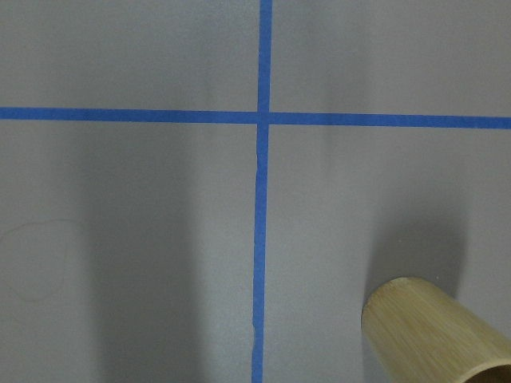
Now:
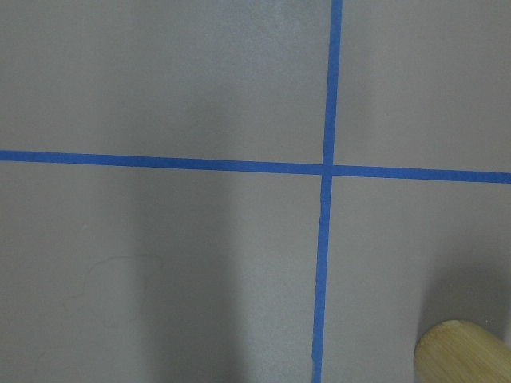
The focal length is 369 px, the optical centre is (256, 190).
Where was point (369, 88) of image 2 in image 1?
[307, 24]
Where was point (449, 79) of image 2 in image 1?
[396, 11]
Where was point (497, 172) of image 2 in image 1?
[449, 116]
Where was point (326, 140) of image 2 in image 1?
[260, 84]
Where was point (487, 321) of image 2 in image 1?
[438, 277]
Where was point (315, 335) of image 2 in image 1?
[256, 300]
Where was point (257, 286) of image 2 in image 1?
[190, 250]
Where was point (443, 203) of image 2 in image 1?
[390, 152]
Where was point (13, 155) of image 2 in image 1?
out of view
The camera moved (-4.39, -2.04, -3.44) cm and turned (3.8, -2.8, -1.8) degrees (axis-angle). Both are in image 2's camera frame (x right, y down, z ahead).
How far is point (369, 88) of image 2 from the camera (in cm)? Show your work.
Same point in image 1: (307, 24)
Lens distortion: small
Corrected for the turn = (307, 24) rotated by (-3.8, 2.8, 1.8) degrees = (329, 53)
Disparity in x = 329 - 369 = -40 px
Pixels from centre = 329 - 256 = 73 px
Depth = (focal length * move right - pixels from centre * move ahead) / disparity = (369 * (-4.39) - 73 * (-3.44)) / (-40) = (-1619.91 - (-251.12)) / (-40) = -1368.79 / (-40) = 34.2 cm
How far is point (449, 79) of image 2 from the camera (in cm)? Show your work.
Same point in image 1: (396, 11)
Lens distortion: small
Corrected for the turn = (396, 11) rotated by (-3.8, 2.8, 1.8) degrees = (418, 42)
Disparity in y = 42 - 79 = -37 px
Pixels from centre = 42 - 190 = -148 px
Depth = (focal length * move down - pixels from centre * move ahead) / disparity = (369 * (-2.04) - (-148) * (-3.44)) / (-37) = (-752.76 - 509.12) / (-37) = -1261.88 / (-37) = 34.1 cm
